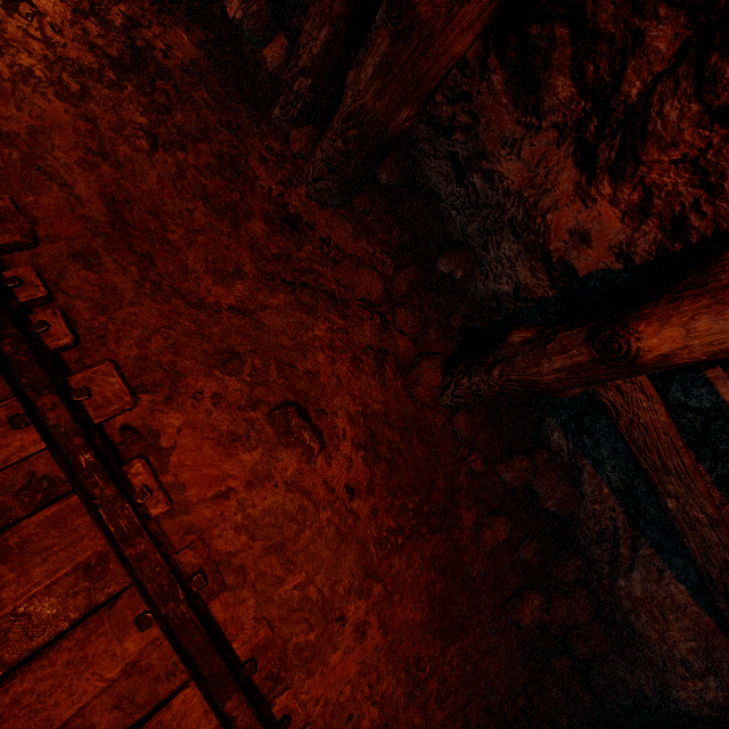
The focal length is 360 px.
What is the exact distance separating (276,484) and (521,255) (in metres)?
2.11

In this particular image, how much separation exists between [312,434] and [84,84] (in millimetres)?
1922

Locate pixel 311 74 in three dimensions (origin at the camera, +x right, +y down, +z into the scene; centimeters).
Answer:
(-29, -158, 198)

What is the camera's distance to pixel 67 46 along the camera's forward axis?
5.49 ft

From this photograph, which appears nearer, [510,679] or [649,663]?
[510,679]

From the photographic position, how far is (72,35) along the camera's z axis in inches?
66.1

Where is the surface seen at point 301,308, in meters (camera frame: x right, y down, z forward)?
(-0.37, -0.33, 2.12)

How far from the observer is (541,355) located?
1.77m

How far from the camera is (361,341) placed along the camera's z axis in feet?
7.30

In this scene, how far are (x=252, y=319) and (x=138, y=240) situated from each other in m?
0.63

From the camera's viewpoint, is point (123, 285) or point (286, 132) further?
point (286, 132)

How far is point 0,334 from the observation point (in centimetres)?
126

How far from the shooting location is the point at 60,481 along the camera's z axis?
1.42m

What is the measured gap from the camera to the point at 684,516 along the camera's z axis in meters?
1.99

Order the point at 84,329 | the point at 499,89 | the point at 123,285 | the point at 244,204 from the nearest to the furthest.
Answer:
the point at 84,329 → the point at 123,285 → the point at 244,204 → the point at 499,89

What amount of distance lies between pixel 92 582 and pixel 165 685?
0.48 meters

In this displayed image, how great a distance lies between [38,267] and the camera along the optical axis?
5.00 feet

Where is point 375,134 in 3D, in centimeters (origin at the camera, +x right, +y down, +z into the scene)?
(6, -119, 190)

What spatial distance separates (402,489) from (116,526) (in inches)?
52.8

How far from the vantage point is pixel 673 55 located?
1.54m

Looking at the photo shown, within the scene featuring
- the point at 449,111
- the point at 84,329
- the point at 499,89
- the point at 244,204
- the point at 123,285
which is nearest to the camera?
the point at 84,329

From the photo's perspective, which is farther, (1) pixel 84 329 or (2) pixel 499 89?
(2) pixel 499 89

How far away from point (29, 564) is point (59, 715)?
491 millimetres
